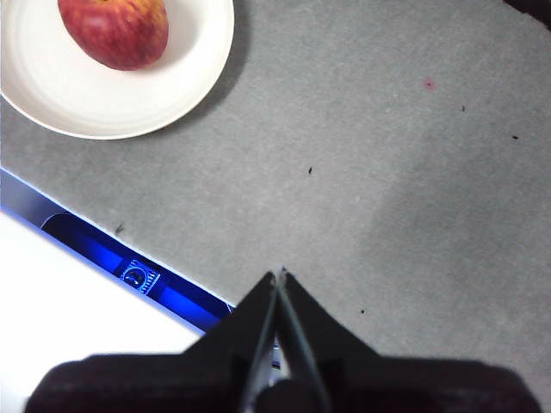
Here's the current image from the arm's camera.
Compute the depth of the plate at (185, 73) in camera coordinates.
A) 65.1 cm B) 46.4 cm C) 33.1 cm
C) 33.1 cm

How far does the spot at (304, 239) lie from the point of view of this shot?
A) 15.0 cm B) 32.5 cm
B) 32.5 cm

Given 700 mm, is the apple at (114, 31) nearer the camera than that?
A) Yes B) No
A) Yes

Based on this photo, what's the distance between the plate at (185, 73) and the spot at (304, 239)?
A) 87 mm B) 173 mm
B) 173 mm

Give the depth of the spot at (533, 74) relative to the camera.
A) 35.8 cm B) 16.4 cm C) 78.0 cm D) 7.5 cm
A) 35.8 cm

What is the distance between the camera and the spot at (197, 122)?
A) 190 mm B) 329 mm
B) 329 mm

